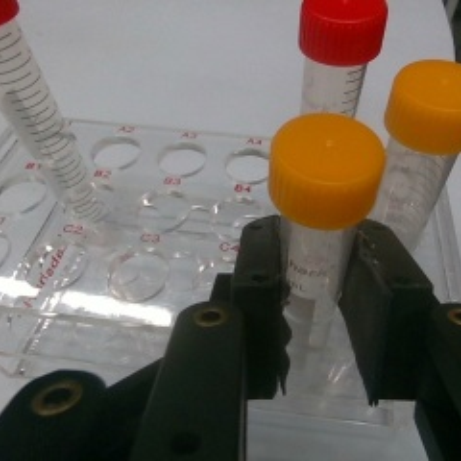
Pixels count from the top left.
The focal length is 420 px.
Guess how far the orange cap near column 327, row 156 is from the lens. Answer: Close to 6.0 cm.
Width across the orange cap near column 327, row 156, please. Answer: 1.6 cm, roughly.
